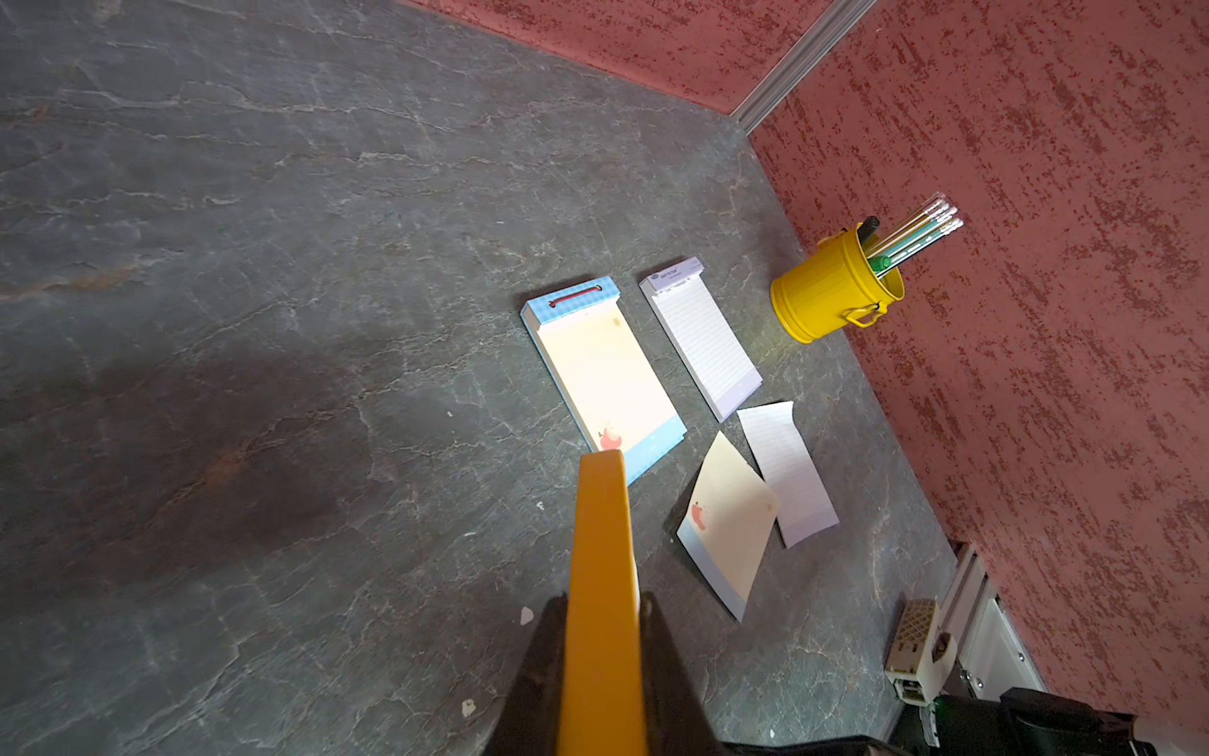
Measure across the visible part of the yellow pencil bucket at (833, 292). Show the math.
True size ≈ 10.0 cm
Opposite edges: (808, 259), (864, 327)
Apparent size = √((864 − 808)² + (327 − 259)²) = 88 px
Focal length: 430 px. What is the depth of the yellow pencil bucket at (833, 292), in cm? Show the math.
Depth = focal length × true size / apparent size = 430 × 10.0 / 88 = 48.9 cm
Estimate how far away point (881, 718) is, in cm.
38.5
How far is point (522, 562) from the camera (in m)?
0.258
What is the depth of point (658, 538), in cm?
32.1
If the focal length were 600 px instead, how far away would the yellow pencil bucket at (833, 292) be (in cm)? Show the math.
Depth = focal length × true size / apparent size = 600 × 10.0 / 88 = 68.2 cm
